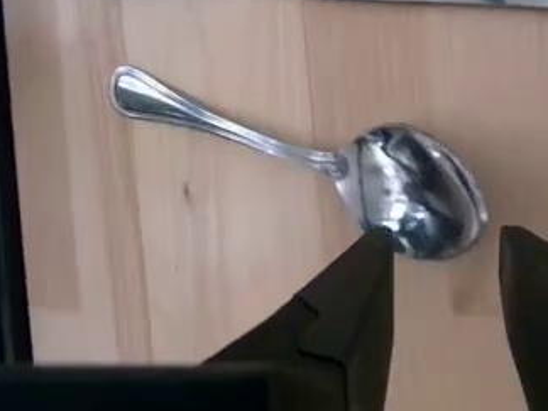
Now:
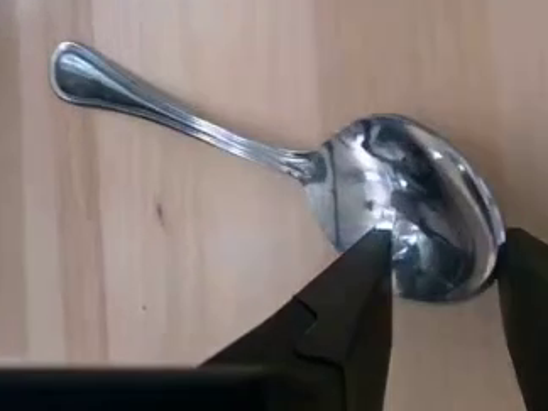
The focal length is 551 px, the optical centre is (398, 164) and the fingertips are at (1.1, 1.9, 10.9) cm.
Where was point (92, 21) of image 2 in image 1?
[124, 43]
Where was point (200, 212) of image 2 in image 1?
[222, 193]
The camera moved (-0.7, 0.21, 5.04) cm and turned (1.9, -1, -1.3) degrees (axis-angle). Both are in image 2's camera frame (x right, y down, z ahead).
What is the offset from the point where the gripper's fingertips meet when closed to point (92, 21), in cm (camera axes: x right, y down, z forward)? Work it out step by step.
Match in image 1: (124, 43)
Lens distortion: small
Without the rotation = (124, 43) rotated by (-1.9, 1, 1.3) degrees = (140, 57)
Parallax in x = 140 − 92 = 48 px
Pixels from centre = 140 − 398 = -258 px
Depth = (focal length × move right − pixels from centre × move ahead) ÷ parallax = (551 × (-0.7) − (-258) × 5.04) ÷ 48 = (-385.7 − (-1300.32)) ÷ 48 = 914.62 ÷ 48 = 19.1 cm
Right of the camera ≈ -10.8 cm
Down from the camera ≈ -5.0 cm
Offset = (right, down, depth) − fingertips = (-10.8, -5.0, 19.1) − (1.1, 1.9, 10.9) = (-11.9, -6.9, 8.2) cm
Would closing now pinch that exact spot? no
